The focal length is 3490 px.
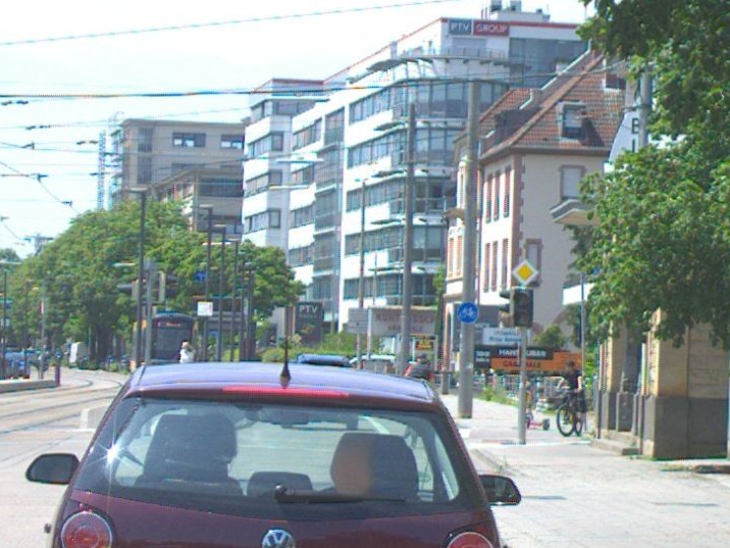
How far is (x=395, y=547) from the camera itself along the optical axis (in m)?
11.0

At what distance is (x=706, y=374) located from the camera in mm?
57428

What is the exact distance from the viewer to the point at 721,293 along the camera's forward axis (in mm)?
51301

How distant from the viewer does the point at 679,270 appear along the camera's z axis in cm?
5076

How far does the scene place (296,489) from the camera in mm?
11399
